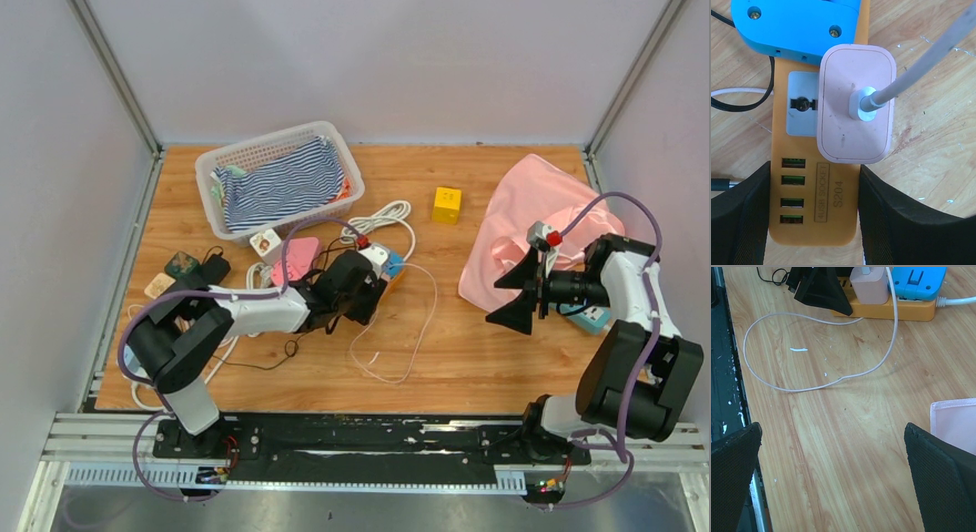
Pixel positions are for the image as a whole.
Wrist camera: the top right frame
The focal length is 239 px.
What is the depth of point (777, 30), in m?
0.101
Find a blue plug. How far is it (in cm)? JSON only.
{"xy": [800, 24], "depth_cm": 10.3}
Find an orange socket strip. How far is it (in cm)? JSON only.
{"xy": [830, 193], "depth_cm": 12.2}
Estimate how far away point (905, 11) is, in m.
0.156
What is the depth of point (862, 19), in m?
0.119
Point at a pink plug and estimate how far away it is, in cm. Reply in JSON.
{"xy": [855, 105], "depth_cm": 8.3}
